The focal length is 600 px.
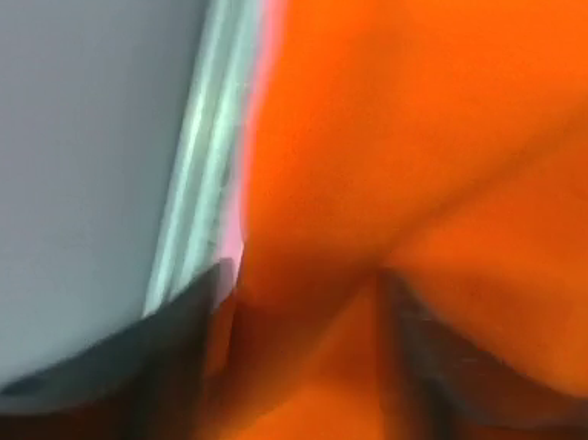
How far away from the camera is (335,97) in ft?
0.46

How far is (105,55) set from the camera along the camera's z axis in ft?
0.96

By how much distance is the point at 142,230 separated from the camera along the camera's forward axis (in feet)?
1.16

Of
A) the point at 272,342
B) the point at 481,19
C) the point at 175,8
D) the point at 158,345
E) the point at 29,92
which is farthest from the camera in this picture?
the point at 175,8

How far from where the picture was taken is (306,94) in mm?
139

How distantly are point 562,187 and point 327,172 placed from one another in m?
0.08

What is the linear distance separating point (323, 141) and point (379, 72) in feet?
0.08

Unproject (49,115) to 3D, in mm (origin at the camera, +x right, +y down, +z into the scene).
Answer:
(-109, -47, 274)

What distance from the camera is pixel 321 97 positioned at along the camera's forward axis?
0.14 meters

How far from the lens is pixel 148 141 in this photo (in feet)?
1.11

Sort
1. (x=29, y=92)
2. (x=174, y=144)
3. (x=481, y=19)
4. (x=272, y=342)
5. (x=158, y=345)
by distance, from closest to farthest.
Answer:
(x=158, y=345) → (x=272, y=342) → (x=481, y=19) → (x=29, y=92) → (x=174, y=144)

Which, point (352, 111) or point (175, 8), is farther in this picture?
point (175, 8)

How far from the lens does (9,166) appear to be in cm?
26.2

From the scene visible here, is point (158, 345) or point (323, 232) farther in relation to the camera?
point (323, 232)

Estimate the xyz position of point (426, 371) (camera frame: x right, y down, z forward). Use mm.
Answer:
(18, 21, 82)

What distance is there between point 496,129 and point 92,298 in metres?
0.25

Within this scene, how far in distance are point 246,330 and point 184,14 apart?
0.25 metres

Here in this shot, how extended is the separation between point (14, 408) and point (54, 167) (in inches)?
9.36

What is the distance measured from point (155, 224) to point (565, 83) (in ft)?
0.84

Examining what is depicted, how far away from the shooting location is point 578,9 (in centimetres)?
16.7

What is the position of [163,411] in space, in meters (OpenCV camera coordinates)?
(-0.019, 0.028, 0.088)

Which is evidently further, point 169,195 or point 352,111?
point 169,195

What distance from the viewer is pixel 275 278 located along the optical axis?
12.9 centimetres
